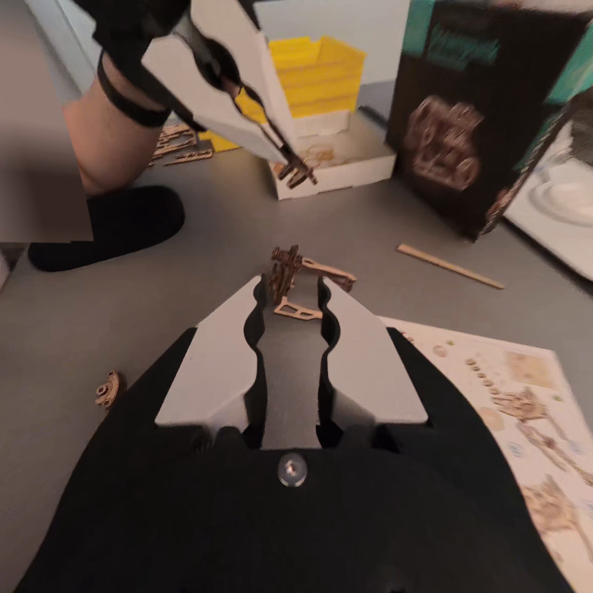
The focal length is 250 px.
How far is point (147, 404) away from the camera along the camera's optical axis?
67 millimetres

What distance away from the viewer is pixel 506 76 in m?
0.194

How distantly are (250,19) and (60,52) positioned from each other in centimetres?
266.6

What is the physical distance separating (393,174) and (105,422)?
419 mm

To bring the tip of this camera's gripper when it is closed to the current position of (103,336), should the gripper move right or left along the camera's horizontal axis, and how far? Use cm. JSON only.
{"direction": "left", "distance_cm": 18.4}

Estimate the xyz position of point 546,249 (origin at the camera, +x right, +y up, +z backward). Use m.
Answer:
(0.267, 0.051, -0.266)

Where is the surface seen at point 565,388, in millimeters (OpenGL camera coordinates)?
(196, -67, -181)

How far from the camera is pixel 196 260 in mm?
293

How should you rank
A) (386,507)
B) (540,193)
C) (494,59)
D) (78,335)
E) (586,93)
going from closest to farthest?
(386,507) < (586,93) < (494,59) < (78,335) < (540,193)

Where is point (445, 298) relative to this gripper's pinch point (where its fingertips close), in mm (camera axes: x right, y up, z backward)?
(144, -15, -85)

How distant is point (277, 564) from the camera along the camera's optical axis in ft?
0.128

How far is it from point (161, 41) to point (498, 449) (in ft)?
0.780

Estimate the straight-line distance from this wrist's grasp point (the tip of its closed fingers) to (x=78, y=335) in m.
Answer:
0.233

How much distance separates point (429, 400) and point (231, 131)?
0.574 feet

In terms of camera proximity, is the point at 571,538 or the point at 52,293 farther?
the point at 52,293

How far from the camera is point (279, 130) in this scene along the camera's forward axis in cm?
15.3

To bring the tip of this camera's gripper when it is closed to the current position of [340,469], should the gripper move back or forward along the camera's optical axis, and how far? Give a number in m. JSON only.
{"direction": "back", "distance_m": 0.103}

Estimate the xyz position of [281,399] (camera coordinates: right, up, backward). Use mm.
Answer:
(-12, -80, -194)

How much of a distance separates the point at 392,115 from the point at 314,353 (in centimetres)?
33.2

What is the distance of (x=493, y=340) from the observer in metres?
0.209

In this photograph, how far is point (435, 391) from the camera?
70 mm

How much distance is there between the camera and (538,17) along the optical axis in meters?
0.167

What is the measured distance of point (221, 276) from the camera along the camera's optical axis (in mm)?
275

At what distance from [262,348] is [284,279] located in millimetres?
64

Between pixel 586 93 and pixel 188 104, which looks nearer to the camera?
pixel 188 104

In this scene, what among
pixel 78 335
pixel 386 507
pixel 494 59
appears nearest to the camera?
pixel 386 507

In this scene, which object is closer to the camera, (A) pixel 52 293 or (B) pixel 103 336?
(B) pixel 103 336
